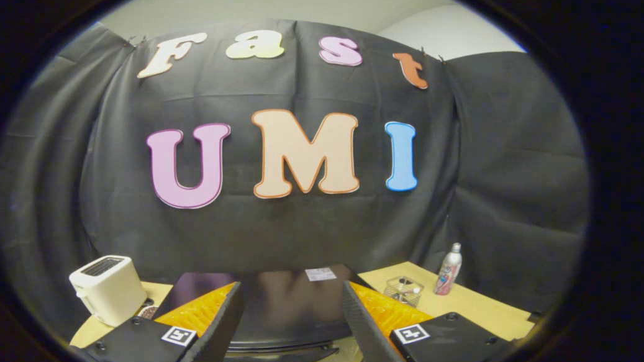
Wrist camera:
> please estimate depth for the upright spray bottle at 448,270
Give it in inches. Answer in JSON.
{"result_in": 18.2}
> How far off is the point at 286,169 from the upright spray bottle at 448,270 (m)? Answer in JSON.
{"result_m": 0.617}
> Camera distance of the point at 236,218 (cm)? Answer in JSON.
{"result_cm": 57.4}
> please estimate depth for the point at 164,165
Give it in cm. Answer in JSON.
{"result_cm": 50.5}
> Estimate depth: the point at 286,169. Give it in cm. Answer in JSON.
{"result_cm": 62.3}
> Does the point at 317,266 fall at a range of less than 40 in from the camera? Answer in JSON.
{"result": true}
